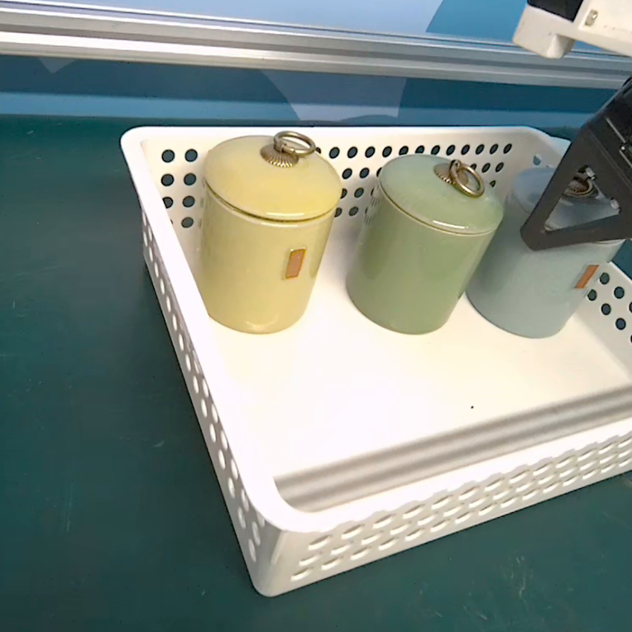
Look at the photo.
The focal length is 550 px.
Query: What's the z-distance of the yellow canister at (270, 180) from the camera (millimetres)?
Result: 295 millimetres
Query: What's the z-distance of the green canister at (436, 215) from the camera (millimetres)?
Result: 315 millimetres
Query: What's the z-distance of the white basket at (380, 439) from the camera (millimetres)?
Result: 307 millimetres
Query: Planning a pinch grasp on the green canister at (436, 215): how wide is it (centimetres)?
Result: 7.3 centimetres
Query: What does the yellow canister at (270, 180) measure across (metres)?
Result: 0.071 metres
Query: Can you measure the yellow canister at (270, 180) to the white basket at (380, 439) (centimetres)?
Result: 14.4 centimetres
